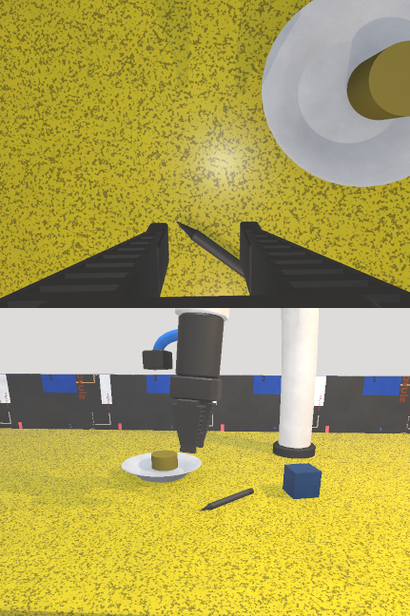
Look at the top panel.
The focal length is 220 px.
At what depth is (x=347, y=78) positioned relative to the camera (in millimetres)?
169

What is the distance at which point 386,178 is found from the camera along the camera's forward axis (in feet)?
0.509

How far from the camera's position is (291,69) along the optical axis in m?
0.166

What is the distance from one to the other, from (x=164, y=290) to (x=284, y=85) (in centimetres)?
20.0

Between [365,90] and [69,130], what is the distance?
9.20 inches

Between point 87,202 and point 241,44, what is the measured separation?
0.190 meters

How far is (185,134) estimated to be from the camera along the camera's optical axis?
0.608 feet

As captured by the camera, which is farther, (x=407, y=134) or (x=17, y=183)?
(x=17, y=183)

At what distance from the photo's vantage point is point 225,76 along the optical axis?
0.180 meters

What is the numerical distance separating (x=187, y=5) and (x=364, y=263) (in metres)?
0.257

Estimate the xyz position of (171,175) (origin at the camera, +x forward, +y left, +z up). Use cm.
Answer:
(18.8, 2.8, -1.9)

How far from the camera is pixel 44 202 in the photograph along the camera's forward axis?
19.9 centimetres

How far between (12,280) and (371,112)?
0.338 metres

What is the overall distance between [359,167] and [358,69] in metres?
0.071

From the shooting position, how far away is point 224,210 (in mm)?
186

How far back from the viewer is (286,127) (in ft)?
0.538

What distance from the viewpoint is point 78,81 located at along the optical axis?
19.0 cm

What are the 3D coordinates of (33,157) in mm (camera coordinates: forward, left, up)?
(197, 156, -3)

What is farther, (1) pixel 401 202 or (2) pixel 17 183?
(2) pixel 17 183

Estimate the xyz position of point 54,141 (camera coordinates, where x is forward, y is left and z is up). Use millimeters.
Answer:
(195, 134, 11)
